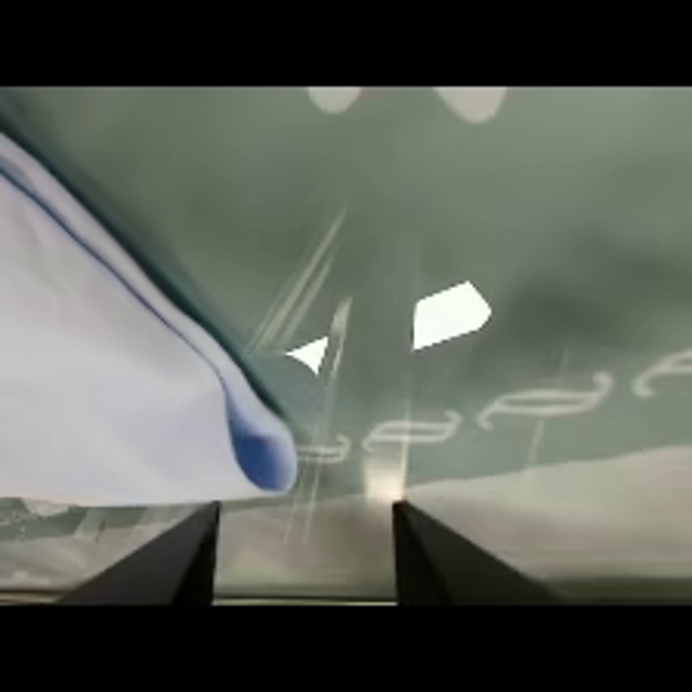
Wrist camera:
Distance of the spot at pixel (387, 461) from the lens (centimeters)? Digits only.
22.2
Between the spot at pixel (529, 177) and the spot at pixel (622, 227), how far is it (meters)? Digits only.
0.020
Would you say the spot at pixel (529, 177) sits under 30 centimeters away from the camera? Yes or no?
yes
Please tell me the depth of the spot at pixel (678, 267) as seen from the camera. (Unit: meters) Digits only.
0.135
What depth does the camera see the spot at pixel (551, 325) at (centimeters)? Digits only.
15.6
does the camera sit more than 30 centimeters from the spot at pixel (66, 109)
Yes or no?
no
